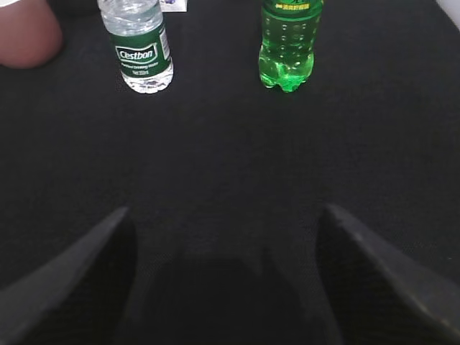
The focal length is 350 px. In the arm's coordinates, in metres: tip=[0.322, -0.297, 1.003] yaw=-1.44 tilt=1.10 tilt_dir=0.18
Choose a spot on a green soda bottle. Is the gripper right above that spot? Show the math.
Green soda bottle: pixel (290, 21)
Where the gripper would land: (246, 339)
Gap right in the picture ≈ 0.054 m
Gap up in the picture ≈ 0.243 m
Picture right, in the arm's axes = (cos(yaw), sin(yaw)) = (cos(-1.44), sin(-1.44)) = (0.130, -0.991)
Picture up, in the arm's axes = (-sin(yaw), cos(yaw)) = (0.991, 0.130)
Move = gap right · picture right + gap up · picture up = 0.054 · (0.130, -0.991) + 0.243 · (0.991, 0.130) = (0.248, -0.022) m
New position = tip + move = (0.322, -0.297) + (0.248, -0.022) = (0.570, -0.319) m
Distance to move = √(0.248² + (-0.022)²) = 0.249 m
Lined up (within 0.02 m)? 0.249 ≥ 0.02, so no
